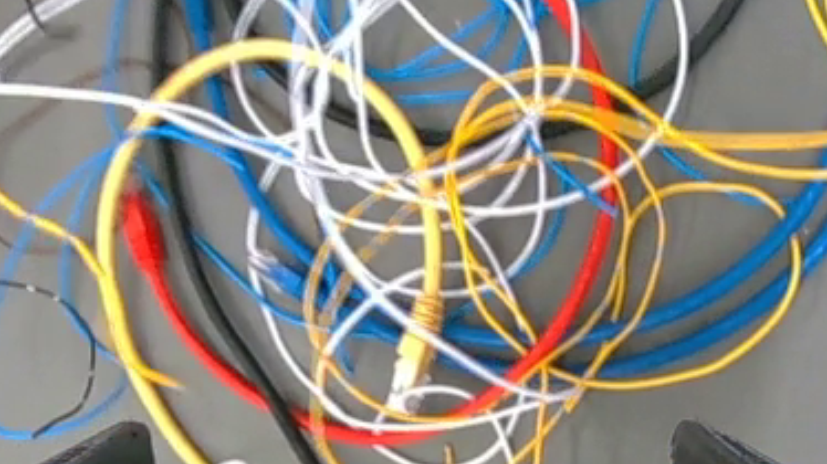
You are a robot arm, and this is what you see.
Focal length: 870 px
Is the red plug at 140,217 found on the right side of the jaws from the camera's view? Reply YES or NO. NO.
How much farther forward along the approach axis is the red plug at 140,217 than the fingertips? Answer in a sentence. Depth-wise, along the approach, the red plug at 140,217 lies in front of the fingers by 192 mm.
